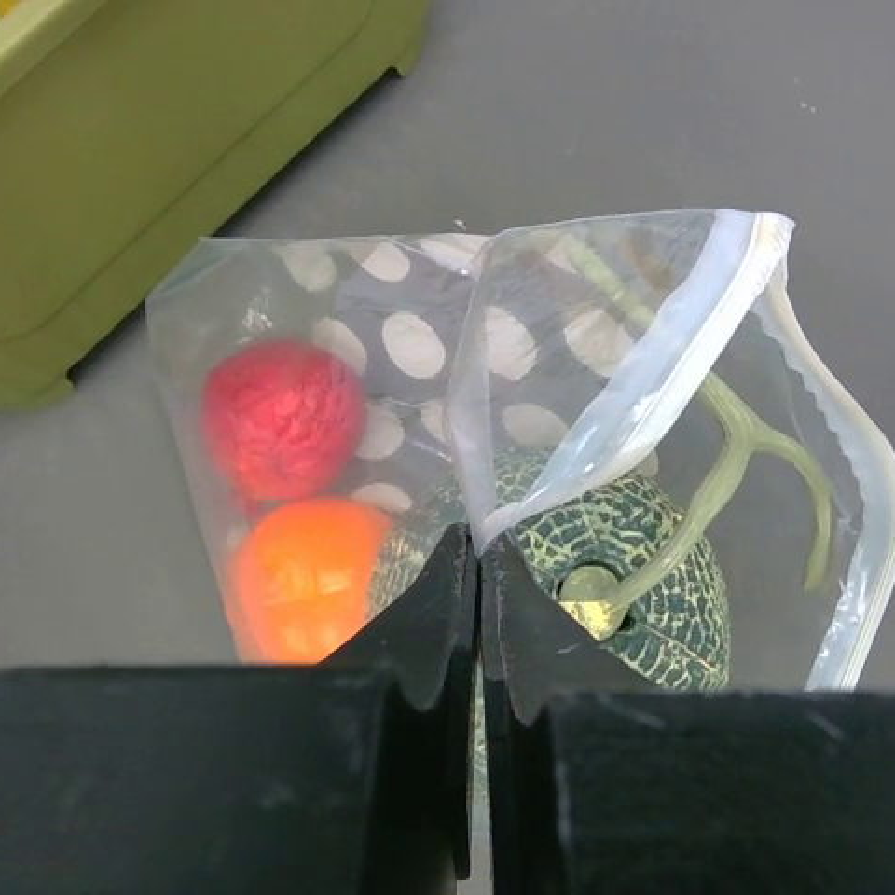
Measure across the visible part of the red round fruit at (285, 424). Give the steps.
Physical span ≈ 6.7 cm
Endpoints: (267, 342), (302, 499)
Apparent span = √((302 − 267)² + (499 − 342)²) = 161 px
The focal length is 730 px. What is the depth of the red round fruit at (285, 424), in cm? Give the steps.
Depth = focal length × physical span ÷ apparent span = 730 × 6.7 ÷ 161 = 30.4 cm
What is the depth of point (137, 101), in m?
0.265
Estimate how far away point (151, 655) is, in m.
0.335
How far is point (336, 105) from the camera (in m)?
0.361
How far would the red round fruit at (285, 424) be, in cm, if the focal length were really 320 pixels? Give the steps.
Depth = focal length × physical span ÷ apparent span = 320 × 6.7 ÷ 161 = 13.3 cm
